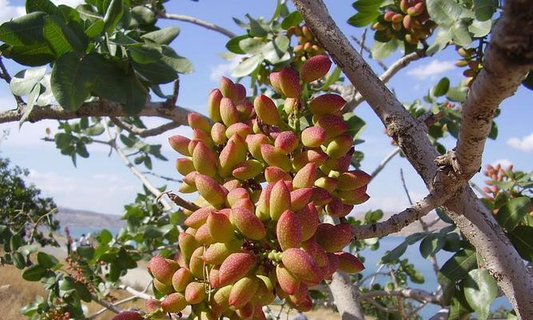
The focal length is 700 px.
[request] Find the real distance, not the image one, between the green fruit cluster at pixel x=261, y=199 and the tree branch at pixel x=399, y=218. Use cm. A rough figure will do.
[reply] about 8 centimeters
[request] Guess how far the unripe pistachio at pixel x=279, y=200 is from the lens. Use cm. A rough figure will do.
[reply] about 38 centimeters
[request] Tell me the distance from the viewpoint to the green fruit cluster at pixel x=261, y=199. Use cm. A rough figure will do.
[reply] about 39 centimeters
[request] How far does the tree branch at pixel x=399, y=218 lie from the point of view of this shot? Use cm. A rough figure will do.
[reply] about 40 centimeters
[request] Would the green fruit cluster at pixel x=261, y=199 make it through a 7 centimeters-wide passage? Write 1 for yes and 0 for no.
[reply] 0
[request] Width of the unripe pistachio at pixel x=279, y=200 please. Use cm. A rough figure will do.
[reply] about 1 centimeter
